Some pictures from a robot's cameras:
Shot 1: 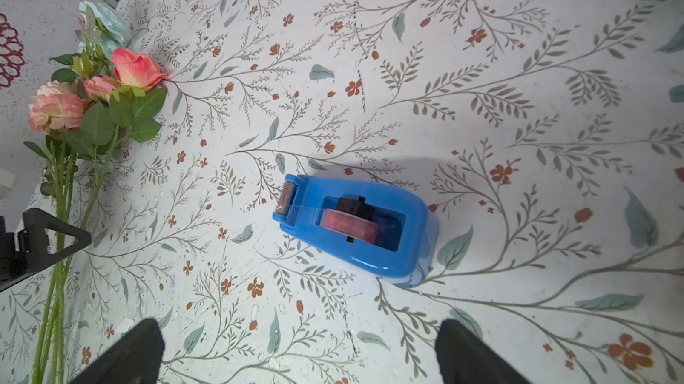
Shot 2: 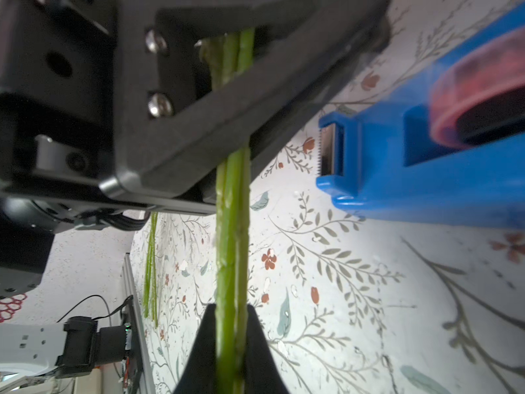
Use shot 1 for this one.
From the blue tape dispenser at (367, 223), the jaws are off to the left as seen in the photo.
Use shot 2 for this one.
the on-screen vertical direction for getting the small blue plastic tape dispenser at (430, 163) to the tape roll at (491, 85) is up
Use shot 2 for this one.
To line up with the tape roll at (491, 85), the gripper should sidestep right.
